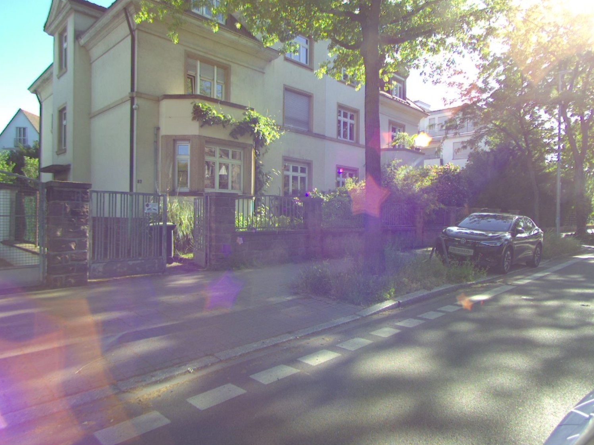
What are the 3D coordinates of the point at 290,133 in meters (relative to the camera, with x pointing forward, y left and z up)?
(18.13, 0.32, 3.98)

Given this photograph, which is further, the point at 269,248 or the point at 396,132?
the point at 396,132

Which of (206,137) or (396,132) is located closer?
(206,137)

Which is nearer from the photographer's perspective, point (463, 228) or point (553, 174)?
point (463, 228)

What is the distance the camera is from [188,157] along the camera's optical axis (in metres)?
13.3

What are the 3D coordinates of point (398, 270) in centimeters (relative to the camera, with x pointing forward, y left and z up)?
(835, -208, -96)

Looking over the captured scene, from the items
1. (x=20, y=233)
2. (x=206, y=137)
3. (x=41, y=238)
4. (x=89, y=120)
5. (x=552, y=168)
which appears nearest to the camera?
(x=41, y=238)

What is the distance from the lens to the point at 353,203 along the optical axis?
43.0 feet

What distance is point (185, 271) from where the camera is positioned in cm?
876

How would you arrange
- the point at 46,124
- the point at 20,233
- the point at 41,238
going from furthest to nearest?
the point at 46,124 > the point at 20,233 > the point at 41,238

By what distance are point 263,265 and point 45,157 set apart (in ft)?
56.3

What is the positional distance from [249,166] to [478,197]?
65.3 feet

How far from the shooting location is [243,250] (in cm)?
971

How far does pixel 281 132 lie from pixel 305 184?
3002 millimetres

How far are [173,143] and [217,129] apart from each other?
1618 millimetres

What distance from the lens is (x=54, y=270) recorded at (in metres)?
6.58

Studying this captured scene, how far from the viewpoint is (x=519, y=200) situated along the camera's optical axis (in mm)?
27049

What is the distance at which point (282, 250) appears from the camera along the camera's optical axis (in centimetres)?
1073

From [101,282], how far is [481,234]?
31.3 feet

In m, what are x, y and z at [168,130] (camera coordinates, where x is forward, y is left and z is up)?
(12.99, 4.36, 3.02)

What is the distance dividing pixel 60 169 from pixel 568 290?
17682 millimetres

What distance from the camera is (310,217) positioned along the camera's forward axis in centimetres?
1161

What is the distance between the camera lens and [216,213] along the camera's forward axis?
9132 millimetres
